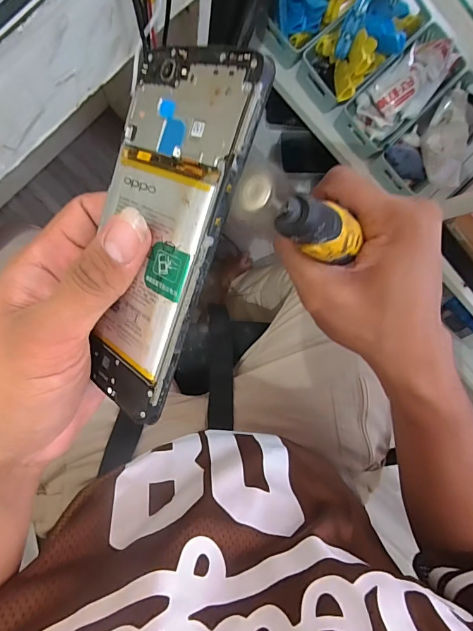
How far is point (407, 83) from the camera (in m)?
0.63
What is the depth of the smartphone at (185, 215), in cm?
16.8
